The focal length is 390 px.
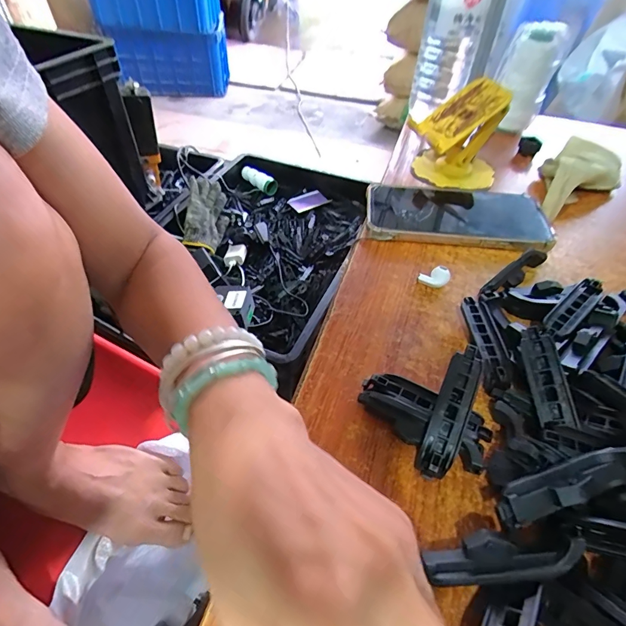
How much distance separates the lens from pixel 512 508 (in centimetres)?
18.5

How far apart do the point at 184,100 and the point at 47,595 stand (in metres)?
2.338

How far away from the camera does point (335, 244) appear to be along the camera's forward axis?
2.912 ft

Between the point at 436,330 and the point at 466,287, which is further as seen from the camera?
the point at 466,287

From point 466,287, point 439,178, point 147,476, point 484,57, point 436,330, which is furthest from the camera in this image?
point 484,57

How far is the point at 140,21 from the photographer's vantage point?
77.30 inches

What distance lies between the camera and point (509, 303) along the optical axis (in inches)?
12.04

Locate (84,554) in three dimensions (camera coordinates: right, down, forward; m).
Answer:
(-0.208, 0.219, 0.360)

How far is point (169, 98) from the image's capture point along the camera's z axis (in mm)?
2156

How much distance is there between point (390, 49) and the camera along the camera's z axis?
5.931ft

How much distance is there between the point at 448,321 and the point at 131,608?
17.40 inches

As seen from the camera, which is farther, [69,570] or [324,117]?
[324,117]

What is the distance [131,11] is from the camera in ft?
6.348

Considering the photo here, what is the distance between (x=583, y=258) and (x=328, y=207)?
27.60 inches

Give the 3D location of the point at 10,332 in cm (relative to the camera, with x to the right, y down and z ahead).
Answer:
(-12.6, 0.8, 16.5)

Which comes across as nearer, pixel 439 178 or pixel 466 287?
pixel 466 287

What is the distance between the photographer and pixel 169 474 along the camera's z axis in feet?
1.327

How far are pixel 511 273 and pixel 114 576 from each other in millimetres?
492

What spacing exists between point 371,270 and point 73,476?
1.076 ft

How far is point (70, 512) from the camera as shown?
0.357 metres

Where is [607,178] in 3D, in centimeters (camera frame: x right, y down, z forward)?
(30.9, -14.1, 41.5)

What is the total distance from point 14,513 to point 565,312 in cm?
49.1

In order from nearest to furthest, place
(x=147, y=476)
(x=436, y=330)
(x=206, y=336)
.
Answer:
(x=206, y=336) < (x=436, y=330) < (x=147, y=476)
